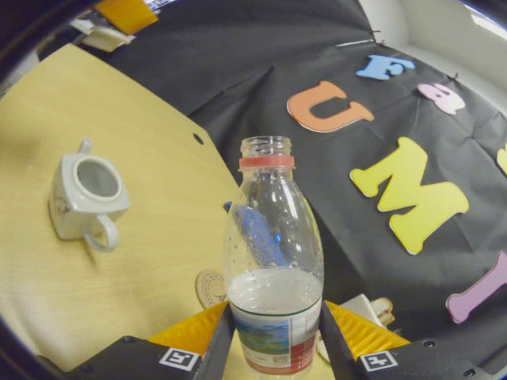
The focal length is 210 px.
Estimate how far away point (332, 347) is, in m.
0.092
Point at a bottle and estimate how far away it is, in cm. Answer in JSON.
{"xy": [274, 246], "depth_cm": 10.3}
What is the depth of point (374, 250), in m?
0.610
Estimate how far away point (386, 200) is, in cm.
64.4
